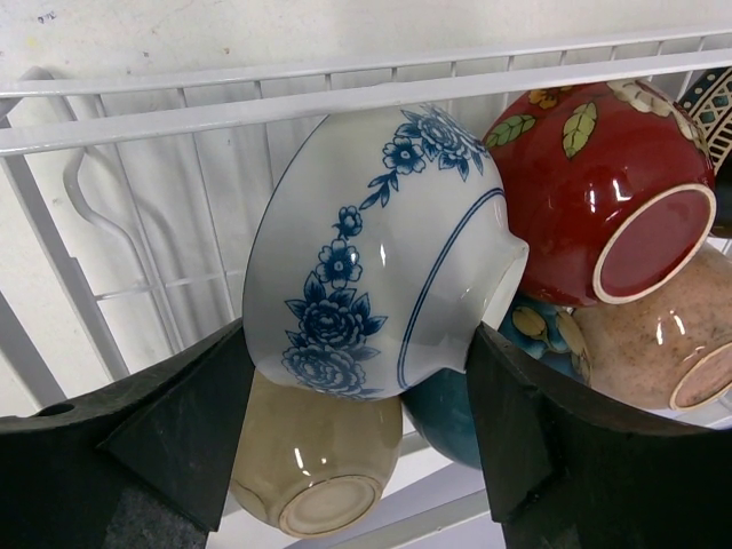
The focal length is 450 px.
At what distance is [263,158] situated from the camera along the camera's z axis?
0.220 metres

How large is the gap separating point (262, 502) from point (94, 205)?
162 millimetres

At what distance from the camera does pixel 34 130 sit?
10.0 centimetres

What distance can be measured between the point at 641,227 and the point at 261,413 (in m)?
0.186

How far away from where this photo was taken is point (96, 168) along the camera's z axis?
0.198 meters

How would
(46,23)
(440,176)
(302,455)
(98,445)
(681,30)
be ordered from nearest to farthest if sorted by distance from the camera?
(98,445) → (440,176) → (46,23) → (302,455) → (681,30)

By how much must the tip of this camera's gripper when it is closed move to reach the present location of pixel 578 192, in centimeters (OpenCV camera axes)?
(8.1, -4.8, 1.8)

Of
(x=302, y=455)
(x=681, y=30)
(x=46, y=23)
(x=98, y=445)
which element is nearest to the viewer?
(x=98, y=445)

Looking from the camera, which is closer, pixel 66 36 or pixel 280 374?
pixel 280 374

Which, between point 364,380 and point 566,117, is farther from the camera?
point 566,117

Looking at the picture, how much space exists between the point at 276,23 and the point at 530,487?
0.193 m

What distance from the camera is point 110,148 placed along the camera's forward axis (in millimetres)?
196

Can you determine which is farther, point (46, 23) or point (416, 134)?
point (46, 23)

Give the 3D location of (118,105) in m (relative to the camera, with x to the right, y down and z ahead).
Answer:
(-0.108, -0.070, 0.187)

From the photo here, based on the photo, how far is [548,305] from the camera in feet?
0.835

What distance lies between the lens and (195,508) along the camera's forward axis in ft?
0.322

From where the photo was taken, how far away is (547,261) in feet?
0.598

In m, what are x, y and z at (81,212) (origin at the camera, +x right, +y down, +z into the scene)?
(-0.116, -0.024, 0.176)

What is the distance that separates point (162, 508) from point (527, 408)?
72mm

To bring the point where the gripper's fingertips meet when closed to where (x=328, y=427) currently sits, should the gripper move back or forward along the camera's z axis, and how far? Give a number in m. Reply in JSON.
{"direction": "forward", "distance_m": 0.069}

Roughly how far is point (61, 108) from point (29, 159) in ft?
0.092

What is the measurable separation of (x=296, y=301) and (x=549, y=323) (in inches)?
6.80

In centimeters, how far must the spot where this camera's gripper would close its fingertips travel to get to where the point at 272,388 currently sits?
9.6

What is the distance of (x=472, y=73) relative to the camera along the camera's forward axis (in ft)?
0.758

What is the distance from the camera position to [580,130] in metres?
0.168

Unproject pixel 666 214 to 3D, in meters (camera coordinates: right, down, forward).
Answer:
(0.112, -0.022, 0.171)

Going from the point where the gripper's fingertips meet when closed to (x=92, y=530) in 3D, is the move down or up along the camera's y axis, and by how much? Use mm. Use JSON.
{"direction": "down", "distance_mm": 21}
